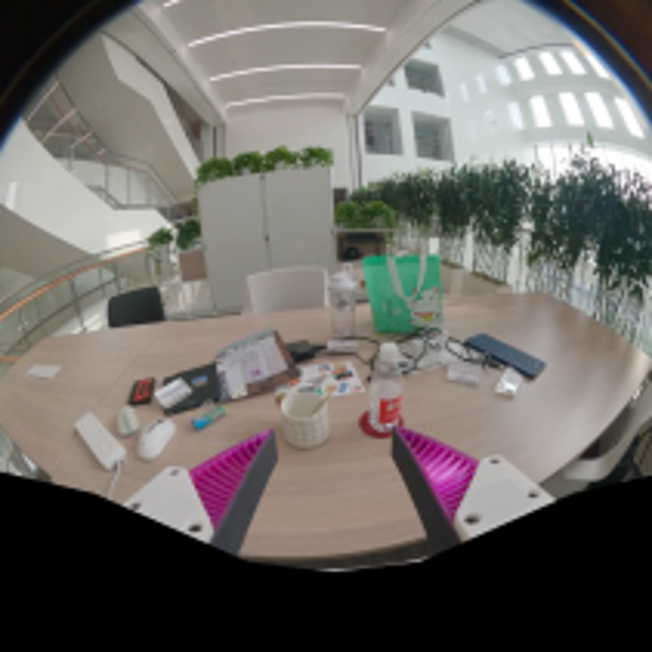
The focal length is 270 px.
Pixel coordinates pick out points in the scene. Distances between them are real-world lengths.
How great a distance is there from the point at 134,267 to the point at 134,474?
16.255 ft

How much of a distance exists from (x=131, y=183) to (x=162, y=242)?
8.717ft

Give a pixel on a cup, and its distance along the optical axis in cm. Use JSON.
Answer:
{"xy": [310, 418], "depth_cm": 43.6}

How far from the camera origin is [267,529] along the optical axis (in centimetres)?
30.0

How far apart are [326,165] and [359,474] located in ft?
10.232

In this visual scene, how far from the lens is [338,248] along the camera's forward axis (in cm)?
337.3

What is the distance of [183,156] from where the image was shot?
4.774m

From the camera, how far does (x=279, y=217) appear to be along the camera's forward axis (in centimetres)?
280.1

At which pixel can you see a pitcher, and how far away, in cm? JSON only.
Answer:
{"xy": [341, 307], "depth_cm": 80.0}

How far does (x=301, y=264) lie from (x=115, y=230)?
317.7 cm

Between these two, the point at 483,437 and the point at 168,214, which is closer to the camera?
the point at 483,437

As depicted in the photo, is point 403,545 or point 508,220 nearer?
point 403,545

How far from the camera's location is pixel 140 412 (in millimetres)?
537

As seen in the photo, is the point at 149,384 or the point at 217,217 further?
the point at 217,217

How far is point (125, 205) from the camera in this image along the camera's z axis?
11.076 ft

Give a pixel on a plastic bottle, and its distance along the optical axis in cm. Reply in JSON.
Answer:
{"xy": [384, 418], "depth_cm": 46.3}

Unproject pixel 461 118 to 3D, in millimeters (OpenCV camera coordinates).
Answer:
(3414, -5324, 4607)

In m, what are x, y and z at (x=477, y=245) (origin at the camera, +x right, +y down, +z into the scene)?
(1.994, -1.069, 3.057)

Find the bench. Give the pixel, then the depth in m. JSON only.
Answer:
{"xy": [112, 369], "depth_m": 0.724}

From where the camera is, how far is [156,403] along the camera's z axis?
57.6 cm

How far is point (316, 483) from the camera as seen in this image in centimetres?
38.4
